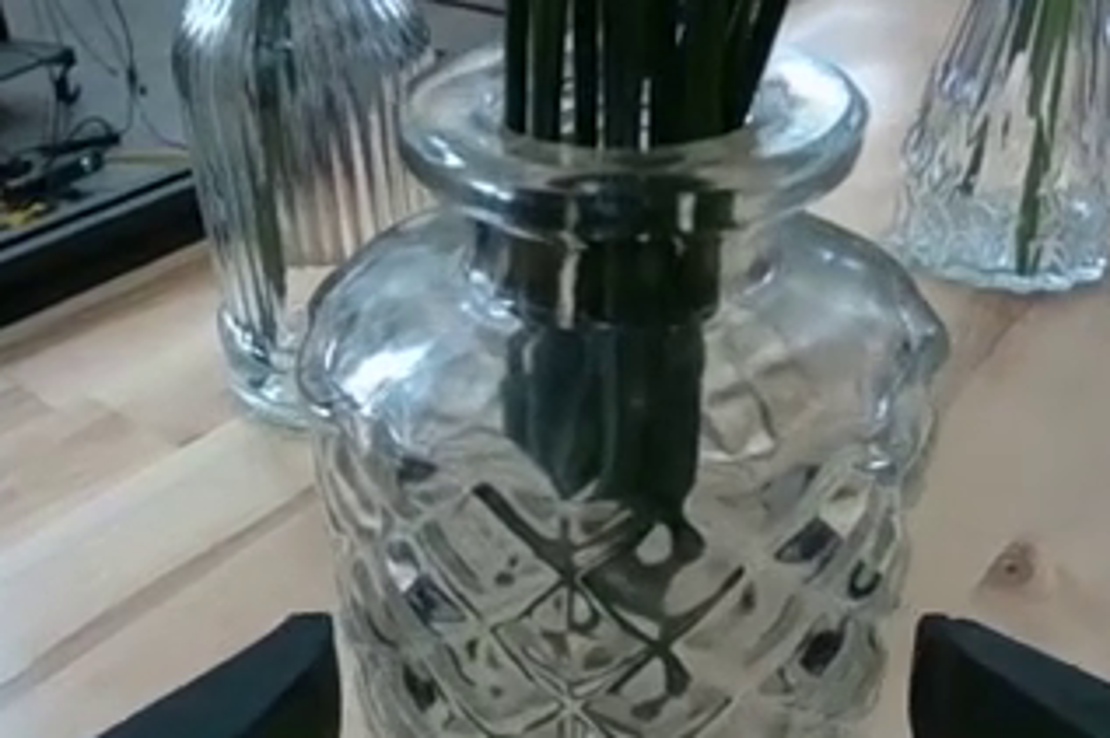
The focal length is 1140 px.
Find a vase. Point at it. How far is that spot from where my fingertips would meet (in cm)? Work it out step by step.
Where the fingertips would meet: at (633, 663), depth ≈ 11.0 cm
Vase: at (625, 355), depth ≈ 8.0 cm
Forward = object depth − fingertip depth = 8.0 − 11.0 = -3.0 cm
Right of the fingertips ≈ -0.3 cm
Down from the fingertips ≈ -2.7 cm
Distance = √(forward² + right² + down²) = √((-3.0)² + (-0.3)² + (-2.7)²) = 4.0 cm
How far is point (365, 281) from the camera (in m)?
0.091
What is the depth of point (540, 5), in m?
0.074
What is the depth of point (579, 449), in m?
0.081
